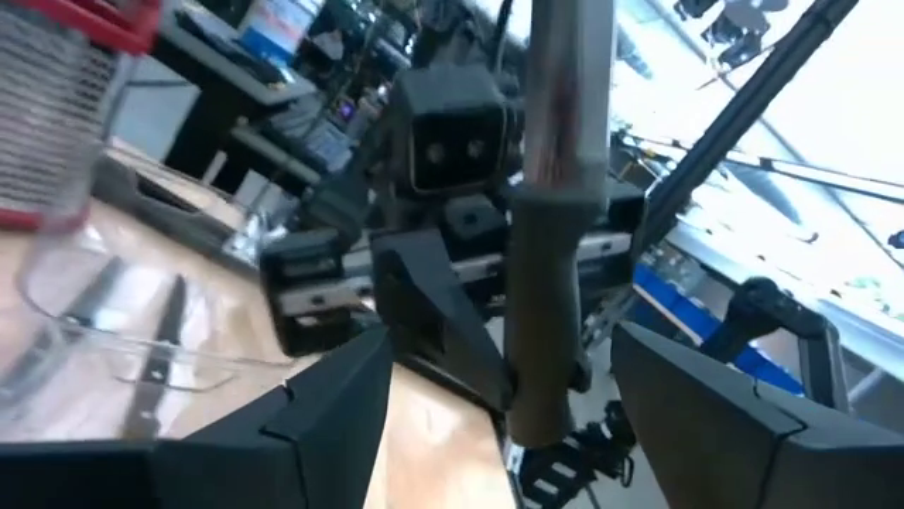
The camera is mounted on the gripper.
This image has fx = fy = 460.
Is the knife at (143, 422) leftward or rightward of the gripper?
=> Left.
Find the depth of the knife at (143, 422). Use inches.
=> 12 in.
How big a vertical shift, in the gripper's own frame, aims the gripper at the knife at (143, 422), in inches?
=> Down 6 in.
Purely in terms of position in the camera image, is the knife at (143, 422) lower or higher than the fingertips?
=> Lower.
